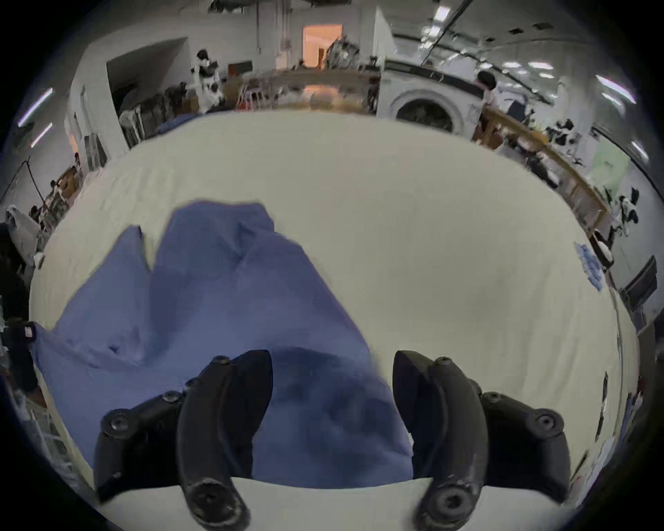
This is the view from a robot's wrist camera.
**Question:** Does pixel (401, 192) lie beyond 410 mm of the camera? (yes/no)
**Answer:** No

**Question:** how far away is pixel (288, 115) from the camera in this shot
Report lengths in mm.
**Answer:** Approx. 520 mm

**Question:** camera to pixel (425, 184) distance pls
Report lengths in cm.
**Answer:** Approx. 27.1 cm

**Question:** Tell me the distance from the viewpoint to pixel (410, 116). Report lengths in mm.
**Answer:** Approx. 883 mm

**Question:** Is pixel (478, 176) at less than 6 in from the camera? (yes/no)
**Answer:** No

